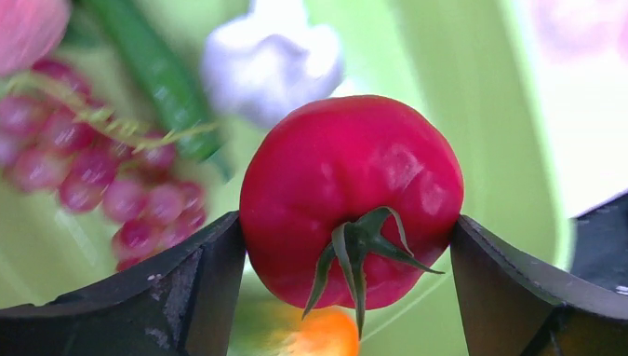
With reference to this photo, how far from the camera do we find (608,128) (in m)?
0.332

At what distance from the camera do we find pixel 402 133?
0.400ft

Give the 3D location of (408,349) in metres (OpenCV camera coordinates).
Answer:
(0.059, 0.107, 0.246)

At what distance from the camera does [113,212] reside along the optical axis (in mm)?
185

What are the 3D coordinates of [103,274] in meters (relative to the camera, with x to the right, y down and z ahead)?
(-0.118, 0.054, 0.235)

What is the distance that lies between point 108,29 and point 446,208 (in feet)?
0.595

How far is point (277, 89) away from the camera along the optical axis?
0.752ft

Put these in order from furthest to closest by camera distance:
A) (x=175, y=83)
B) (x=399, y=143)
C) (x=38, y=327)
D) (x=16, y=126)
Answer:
(x=175, y=83) → (x=16, y=126) → (x=399, y=143) → (x=38, y=327)

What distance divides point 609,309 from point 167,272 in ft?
0.283

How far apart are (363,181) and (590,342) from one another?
0.230 ft

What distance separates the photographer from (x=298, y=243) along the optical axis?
125 mm

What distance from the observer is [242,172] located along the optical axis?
0.252 meters

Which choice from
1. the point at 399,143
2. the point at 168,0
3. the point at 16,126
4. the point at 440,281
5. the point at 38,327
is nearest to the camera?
the point at 38,327

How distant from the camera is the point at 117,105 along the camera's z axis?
9.05 inches

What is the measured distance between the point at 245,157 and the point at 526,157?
16.9 centimetres

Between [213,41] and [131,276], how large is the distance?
0.473 feet

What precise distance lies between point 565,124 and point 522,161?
0.416ft

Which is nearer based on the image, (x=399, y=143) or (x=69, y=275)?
(x=399, y=143)

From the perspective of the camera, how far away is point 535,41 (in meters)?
0.302

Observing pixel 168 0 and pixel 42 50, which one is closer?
pixel 42 50

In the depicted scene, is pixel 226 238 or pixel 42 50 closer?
pixel 226 238

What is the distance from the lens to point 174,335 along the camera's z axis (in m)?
0.090

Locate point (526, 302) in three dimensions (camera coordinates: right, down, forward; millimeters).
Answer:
(44, 26, 80)
